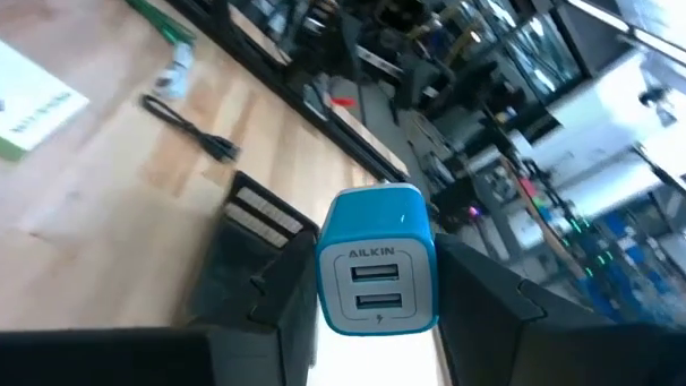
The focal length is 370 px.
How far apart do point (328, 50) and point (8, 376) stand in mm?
382

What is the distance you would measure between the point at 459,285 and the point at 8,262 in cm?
27.1

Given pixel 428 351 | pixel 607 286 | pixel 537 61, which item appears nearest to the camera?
pixel 428 351

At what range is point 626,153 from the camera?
3795mm

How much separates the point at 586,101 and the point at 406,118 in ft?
7.70

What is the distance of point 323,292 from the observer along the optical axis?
99 mm

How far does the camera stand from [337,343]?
40.3 cm

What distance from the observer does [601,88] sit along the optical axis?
179.94 inches

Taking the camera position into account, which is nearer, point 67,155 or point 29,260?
point 29,260

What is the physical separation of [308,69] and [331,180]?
18.8 cm

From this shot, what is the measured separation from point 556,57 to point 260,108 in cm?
505.9

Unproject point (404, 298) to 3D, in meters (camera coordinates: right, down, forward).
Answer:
(0.016, 0.028, 0.097)

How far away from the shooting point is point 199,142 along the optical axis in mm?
416

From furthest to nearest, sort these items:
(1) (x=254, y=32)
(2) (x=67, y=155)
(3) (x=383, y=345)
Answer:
(1) (x=254, y=32)
(3) (x=383, y=345)
(2) (x=67, y=155)

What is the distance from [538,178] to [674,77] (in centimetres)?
222.5

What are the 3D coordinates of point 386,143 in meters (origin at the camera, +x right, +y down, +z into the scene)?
(0.418, -0.479, 3.530)

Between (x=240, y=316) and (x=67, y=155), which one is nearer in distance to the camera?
(x=240, y=316)

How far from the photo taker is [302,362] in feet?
0.26

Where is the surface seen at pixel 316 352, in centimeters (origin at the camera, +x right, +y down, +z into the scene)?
(-2.7, 16.0, 37.0)

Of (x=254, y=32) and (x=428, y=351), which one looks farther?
(x=254, y=32)

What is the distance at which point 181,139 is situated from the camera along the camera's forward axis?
15.60 inches

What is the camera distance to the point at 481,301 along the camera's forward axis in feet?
0.23

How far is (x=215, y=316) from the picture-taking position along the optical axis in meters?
0.06
